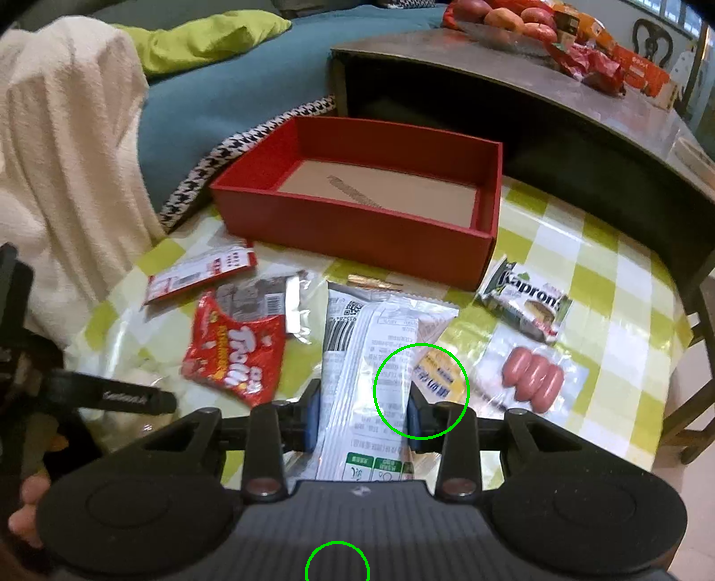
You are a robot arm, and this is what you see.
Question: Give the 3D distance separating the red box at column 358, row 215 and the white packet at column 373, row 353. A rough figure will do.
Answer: Around 18 centimetres, point to point.

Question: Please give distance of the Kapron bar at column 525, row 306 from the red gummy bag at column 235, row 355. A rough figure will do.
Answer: It's about 25 centimetres.

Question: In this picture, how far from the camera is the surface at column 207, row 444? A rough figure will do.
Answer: I'd say 7 centimetres.

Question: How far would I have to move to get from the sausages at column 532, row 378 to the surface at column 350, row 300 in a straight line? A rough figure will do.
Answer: 17 centimetres or so.

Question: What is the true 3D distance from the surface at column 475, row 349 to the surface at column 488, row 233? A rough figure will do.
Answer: About 10 centimetres.

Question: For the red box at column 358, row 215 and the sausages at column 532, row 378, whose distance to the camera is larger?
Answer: My answer is the red box.

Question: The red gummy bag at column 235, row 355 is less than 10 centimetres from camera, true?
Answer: Nope

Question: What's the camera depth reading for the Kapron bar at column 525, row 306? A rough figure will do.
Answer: Roughly 27 centimetres from the viewpoint.

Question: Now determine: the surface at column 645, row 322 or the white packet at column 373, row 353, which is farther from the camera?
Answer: That's the surface at column 645, row 322.

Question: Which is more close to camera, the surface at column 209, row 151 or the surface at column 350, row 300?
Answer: I'd say the surface at column 350, row 300.

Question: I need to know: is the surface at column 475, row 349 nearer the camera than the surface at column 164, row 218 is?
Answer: Yep

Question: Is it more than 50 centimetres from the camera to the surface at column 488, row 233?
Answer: Nope

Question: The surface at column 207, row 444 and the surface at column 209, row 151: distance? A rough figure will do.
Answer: Just about 36 centimetres.

